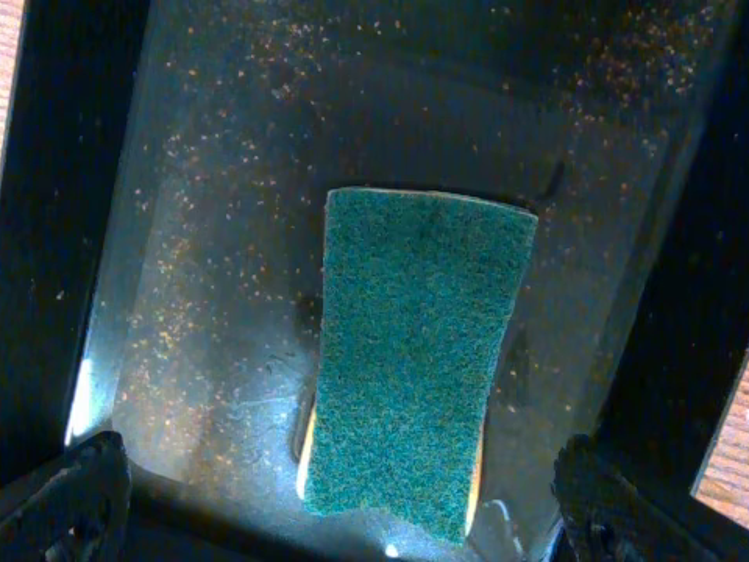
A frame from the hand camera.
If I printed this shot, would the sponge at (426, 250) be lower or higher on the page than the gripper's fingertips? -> In the shot, the sponge at (426, 250) appears higher than the gripper's fingertips.
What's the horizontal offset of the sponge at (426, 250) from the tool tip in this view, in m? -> With respect to the gripper tips, the lateral displacement of the sponge at (426, 250) is 0.026 m to the right.
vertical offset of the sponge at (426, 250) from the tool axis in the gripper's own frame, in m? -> On the wrist cam picture, the sponge at (426, 250) is away from where the fingers aim, vertically, by 0.013 m up.
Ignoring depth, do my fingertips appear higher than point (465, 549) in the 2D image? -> Yes.
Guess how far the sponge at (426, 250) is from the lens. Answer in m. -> The sponge at (426, 250) sits 0.153 m from the camera.
